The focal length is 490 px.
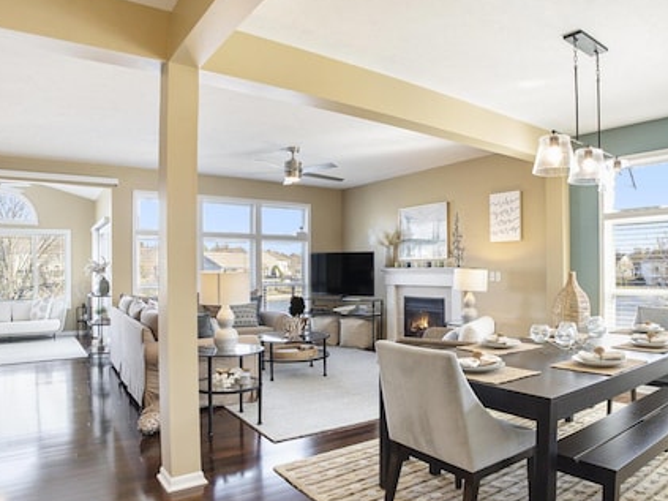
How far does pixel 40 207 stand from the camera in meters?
10.6

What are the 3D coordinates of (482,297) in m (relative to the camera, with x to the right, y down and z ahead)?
(1.95, 0.62, 6.26)

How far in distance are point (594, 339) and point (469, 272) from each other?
8.79 ft

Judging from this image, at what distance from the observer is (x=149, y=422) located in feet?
12.4

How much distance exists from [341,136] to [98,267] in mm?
5189

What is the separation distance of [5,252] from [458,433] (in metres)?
10.8

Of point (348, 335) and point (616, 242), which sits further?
point (348, 335)

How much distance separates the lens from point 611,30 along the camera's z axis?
2931 millimetres

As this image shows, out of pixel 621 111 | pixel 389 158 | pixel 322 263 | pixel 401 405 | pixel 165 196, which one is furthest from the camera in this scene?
pixel 322 263

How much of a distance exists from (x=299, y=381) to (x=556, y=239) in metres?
3.18

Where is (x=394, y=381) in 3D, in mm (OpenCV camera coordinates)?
(283, 610, 2246)

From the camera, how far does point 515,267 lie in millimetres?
5814

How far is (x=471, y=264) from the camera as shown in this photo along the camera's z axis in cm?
645

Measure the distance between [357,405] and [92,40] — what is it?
3271 mm

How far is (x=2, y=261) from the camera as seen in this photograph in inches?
408

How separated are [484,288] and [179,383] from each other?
12.8ft

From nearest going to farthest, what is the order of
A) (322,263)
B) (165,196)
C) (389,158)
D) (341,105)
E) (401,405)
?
(401,405), (165,196), (341,105), (389,158), (322,263)

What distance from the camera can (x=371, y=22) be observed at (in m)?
3.01

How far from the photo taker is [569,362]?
240 centimetres

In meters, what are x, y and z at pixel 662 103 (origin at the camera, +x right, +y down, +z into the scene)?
(2.91, -1.30, 4.13)

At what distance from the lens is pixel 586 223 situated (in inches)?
199

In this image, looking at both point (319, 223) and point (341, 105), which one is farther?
point (319, 223)

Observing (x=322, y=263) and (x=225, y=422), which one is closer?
(x=225, y=422)
